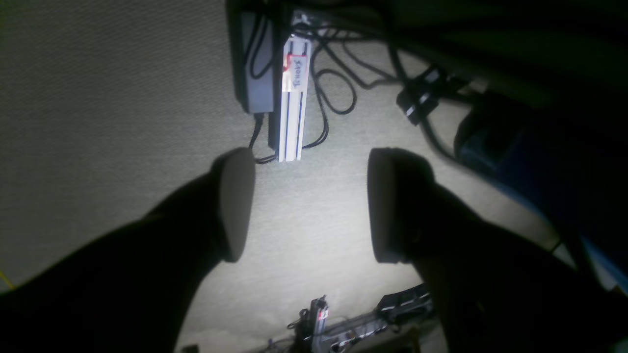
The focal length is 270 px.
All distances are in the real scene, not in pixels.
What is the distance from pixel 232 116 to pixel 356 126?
1.084ft

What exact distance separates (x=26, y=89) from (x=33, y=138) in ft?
0.32

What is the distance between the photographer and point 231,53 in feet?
1.73

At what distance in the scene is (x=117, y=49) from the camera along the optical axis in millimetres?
464

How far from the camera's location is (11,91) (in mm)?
447

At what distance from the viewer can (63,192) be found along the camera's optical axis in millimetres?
578

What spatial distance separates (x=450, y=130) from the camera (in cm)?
88.5

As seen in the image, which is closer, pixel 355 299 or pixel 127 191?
pixel 127 191

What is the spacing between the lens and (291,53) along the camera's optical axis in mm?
522

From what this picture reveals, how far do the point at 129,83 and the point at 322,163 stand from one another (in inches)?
19.04

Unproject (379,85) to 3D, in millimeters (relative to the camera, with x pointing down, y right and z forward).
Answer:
(-244, 157, 689)

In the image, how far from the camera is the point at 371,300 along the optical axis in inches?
57.63

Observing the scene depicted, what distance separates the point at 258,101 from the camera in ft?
1.83

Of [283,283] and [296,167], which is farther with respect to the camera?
[283,283]

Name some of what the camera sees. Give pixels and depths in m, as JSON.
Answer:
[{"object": "floor", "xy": [122, 98], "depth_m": 0.510}]

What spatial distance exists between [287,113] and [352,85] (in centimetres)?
18.8

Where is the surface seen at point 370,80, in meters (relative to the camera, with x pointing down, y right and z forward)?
(-0.249, 0.128, 0.671)

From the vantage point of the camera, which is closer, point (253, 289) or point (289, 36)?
point (289, 36)
